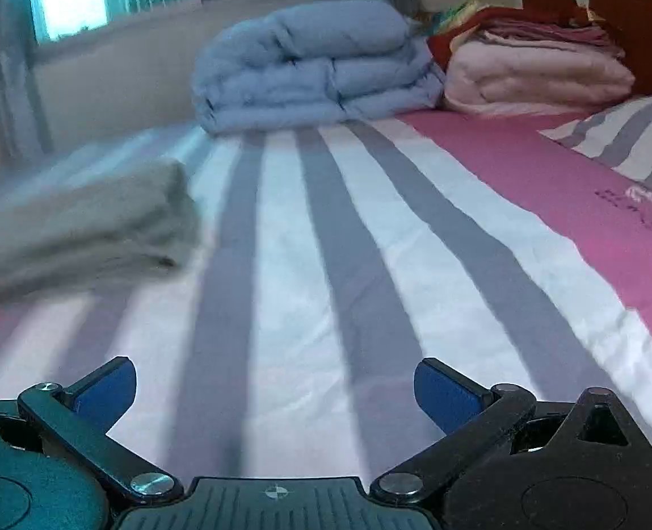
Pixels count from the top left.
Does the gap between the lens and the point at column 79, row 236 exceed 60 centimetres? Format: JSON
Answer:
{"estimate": false}
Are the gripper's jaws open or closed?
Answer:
The gripper's jaws are open.
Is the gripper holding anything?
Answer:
No, it's empty.
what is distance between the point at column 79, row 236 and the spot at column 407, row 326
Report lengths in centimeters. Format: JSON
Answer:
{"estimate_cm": 30.1}
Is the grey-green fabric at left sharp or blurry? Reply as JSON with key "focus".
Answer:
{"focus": "blurry"}
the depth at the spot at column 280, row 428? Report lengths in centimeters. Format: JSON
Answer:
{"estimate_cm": 18.8}
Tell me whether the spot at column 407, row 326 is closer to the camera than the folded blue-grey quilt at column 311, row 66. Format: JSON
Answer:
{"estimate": true}
